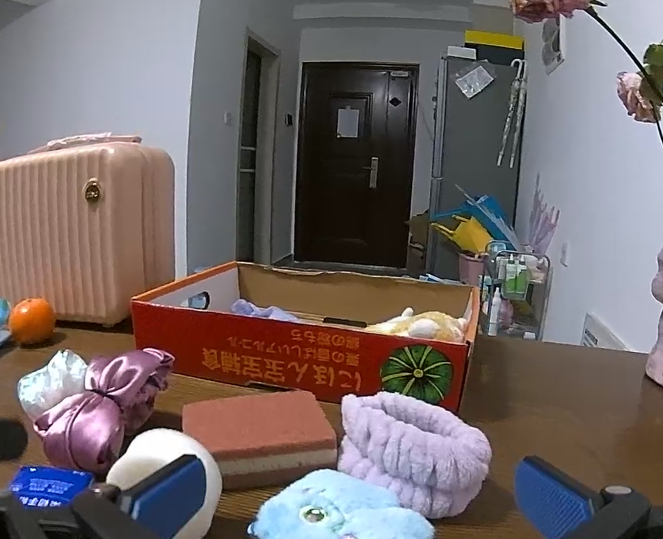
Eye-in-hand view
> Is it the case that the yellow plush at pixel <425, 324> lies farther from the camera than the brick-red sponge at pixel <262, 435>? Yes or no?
Yes.
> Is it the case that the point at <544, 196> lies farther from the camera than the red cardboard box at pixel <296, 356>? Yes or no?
Yes.
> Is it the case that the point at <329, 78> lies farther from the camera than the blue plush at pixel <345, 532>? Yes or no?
Yes.
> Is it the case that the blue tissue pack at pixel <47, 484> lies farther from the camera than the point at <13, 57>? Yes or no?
No.
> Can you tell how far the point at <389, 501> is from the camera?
9.2 in.
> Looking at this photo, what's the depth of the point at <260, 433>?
11.5 in.
